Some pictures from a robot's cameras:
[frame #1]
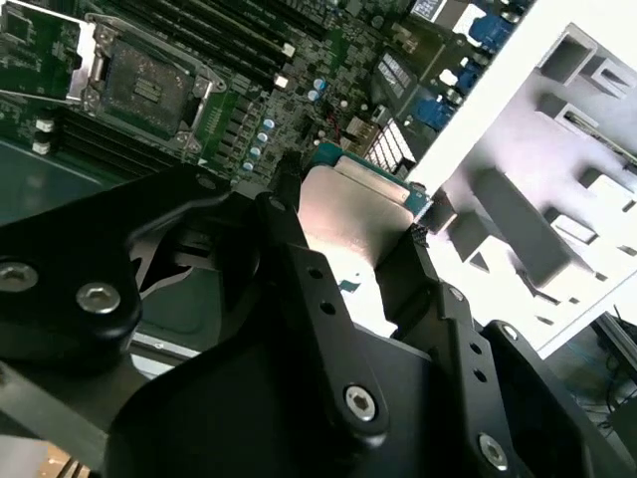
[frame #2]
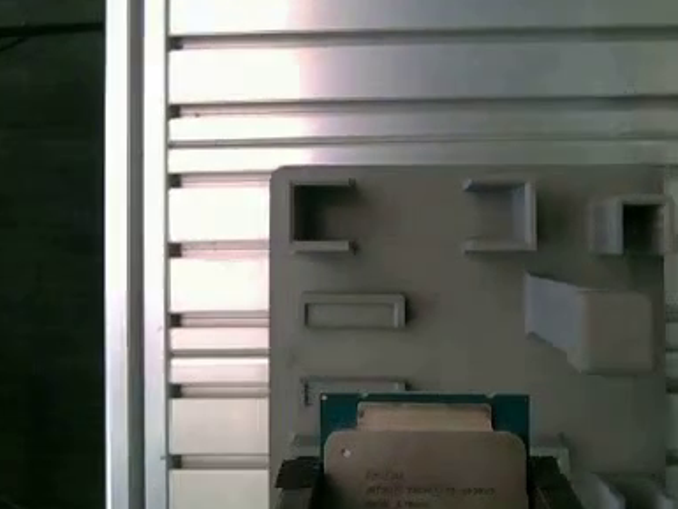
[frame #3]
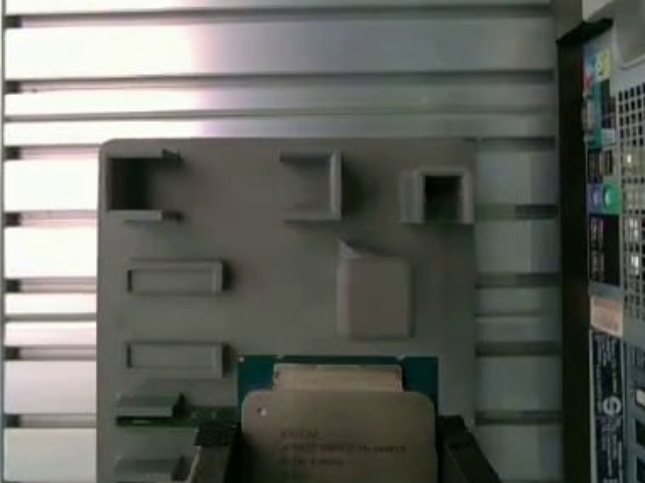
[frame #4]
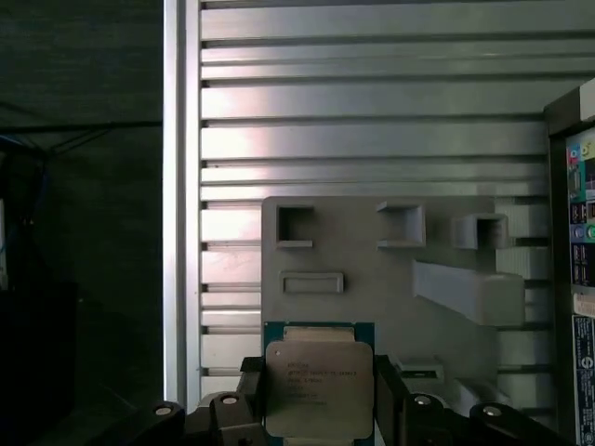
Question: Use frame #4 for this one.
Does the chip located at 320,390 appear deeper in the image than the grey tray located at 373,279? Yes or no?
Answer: No.

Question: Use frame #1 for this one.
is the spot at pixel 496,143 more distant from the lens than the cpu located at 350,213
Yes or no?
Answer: Yes.

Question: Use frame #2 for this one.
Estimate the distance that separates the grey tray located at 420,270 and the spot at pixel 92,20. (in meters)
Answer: Approx. 1.111 metres.

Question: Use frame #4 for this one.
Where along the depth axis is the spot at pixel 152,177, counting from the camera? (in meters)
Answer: Approx. 1.210 metres.

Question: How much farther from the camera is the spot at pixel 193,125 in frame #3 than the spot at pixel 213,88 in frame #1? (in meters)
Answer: 0.093 metres.

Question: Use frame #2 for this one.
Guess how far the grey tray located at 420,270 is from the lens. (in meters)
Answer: Approx. 0.388 metres.

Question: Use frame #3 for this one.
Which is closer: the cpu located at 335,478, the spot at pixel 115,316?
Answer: The cpu located at 335,478.

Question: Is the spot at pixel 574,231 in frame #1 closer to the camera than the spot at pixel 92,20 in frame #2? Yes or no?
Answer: Yes.

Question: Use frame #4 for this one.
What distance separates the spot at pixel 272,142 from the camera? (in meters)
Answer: Approx. 0.358 metres.

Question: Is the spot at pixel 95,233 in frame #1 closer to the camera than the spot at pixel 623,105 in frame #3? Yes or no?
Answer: Yes.

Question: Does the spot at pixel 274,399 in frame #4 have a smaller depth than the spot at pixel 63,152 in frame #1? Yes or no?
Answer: Yes.

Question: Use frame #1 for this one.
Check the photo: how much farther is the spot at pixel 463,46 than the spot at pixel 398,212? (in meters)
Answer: Approx. 0.046 metres.

